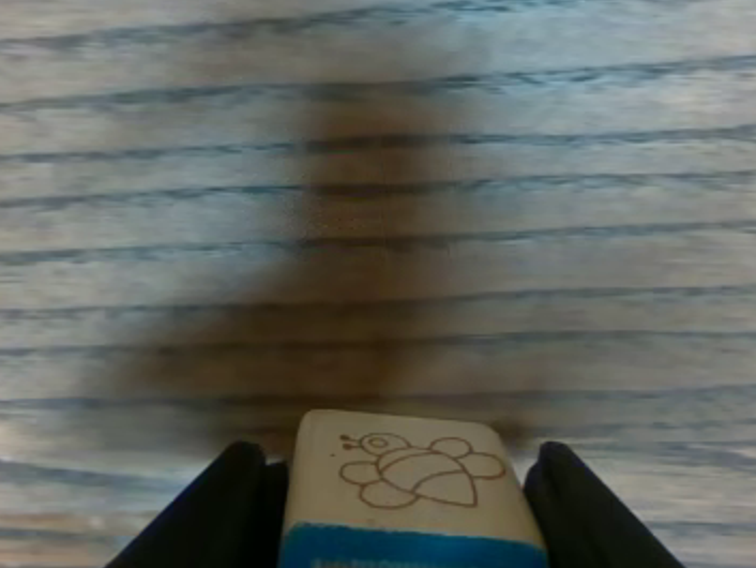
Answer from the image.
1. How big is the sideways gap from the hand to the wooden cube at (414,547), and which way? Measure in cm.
right: 0.5
